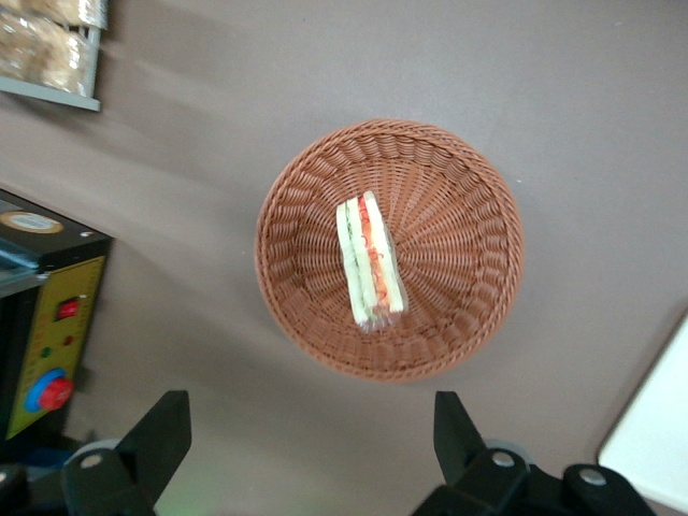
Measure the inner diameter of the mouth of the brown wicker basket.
0.273m
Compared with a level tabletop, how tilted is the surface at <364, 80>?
0 degrees
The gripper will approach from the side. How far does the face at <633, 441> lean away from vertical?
89 degrees
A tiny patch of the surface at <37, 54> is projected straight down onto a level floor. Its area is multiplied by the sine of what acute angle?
59 degrees
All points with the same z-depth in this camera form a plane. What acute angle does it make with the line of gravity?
76 degrees
